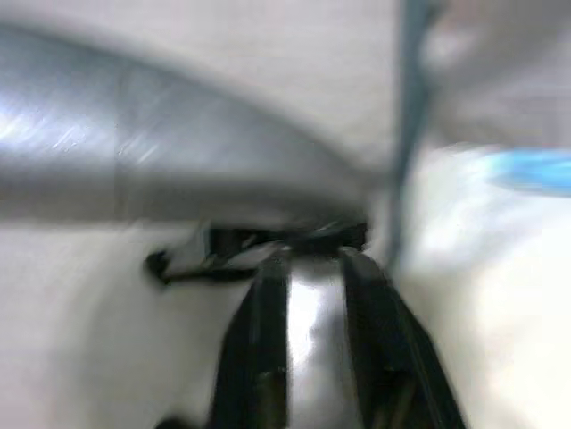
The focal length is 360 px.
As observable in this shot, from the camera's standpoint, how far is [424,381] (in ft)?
0.22

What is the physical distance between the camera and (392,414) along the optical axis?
0.232 ft

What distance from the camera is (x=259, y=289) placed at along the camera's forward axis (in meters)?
0.08

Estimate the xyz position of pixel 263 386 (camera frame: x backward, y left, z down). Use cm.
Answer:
(-6.9, 0.4, 3.3)

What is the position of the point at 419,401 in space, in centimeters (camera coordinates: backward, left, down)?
(-6.5, -2.4, 3.4)

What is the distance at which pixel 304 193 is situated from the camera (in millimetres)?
174

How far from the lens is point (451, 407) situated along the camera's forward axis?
0.210ft

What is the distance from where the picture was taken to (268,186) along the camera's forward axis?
17.3cm

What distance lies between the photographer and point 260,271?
0.295 ft

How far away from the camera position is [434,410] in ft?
0.21

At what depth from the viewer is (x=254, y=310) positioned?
7.8 centimetres
